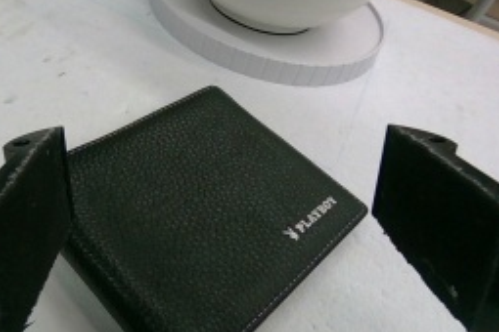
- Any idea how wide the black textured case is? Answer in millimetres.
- 93 mm
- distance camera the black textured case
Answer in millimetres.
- 161 mm
